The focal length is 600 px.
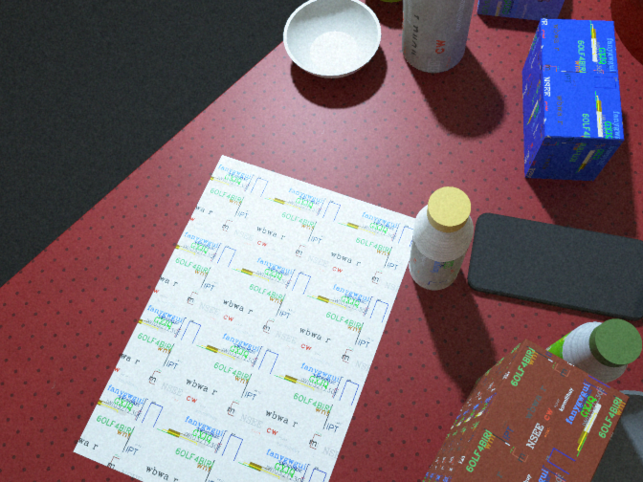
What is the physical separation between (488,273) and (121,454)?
35.0 centimetres

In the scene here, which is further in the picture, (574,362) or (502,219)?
(502,219)

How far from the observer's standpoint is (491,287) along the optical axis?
1.725ft

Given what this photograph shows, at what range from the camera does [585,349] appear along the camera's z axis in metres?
0.402

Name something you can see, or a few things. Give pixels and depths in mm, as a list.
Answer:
- bottle [441,238]: 433 mm
- bowl [332,36]: 639 mm

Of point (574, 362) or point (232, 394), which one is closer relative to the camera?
point (574, 362)

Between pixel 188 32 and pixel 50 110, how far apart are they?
395 millimetres

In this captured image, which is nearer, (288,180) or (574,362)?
(574,362)

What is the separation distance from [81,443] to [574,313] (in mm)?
438

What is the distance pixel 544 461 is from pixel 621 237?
295 millimetres

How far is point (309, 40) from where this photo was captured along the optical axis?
63.7 centimetres

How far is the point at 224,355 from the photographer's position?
53.7 cm

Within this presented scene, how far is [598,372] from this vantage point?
15.81 inches

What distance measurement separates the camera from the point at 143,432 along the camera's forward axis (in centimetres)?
52.2

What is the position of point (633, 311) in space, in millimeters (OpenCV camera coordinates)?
(271, 61, 506)

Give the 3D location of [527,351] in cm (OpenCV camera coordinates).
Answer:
(11.4, 6.1, 32.7)

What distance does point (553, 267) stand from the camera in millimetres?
526

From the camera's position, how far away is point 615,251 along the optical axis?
525 millimetres
